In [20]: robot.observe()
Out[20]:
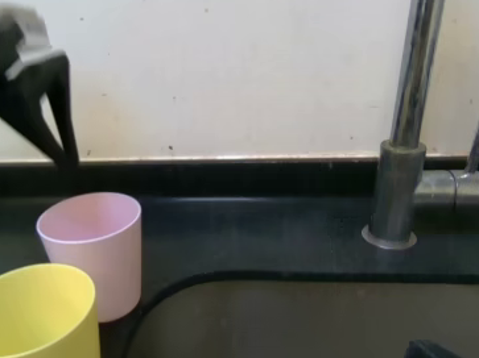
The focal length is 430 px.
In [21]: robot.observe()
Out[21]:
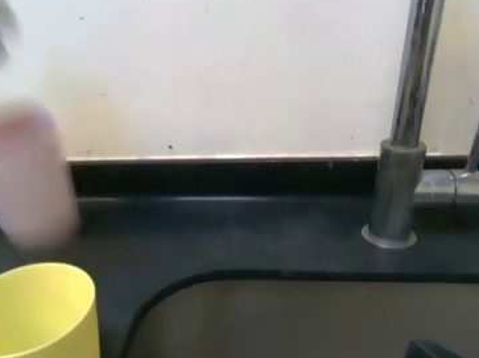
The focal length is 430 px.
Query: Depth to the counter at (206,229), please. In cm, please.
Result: 41.3
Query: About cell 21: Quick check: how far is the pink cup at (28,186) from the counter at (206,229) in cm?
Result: 16.8
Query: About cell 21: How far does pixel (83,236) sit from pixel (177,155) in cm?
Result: 13.8
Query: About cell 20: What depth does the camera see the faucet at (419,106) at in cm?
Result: 36.4
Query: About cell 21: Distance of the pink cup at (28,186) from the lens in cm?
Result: 31.6
